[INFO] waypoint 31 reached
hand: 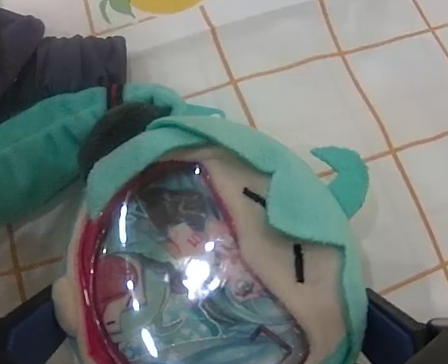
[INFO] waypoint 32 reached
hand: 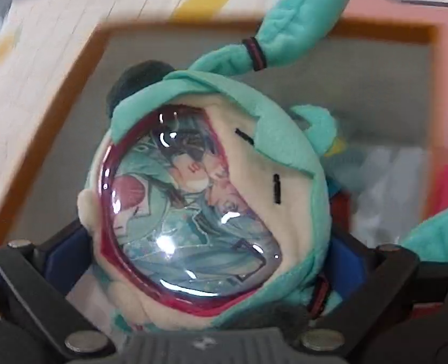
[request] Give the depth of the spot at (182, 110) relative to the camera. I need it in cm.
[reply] 10.9 cm.
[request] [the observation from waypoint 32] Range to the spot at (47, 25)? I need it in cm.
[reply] 56.2 cm.
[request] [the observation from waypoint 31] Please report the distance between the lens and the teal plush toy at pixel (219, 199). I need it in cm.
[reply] 10.5 cm.
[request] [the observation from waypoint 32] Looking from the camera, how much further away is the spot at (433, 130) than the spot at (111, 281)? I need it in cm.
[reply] 15.6 cm.
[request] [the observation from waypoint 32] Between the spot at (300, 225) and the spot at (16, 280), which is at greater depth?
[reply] The spot at (300, 225).
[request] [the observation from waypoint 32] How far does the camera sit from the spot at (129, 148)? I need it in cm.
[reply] 10.9 cm.
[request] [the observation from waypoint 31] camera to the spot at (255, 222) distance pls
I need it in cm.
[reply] 10.2 cm.
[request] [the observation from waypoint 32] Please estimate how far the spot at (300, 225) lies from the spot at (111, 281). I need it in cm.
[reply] 5.3 cm.
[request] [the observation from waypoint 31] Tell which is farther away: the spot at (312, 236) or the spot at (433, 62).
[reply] The spot at (433, 62).
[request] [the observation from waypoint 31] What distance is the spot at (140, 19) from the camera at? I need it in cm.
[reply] 19.1 cm.
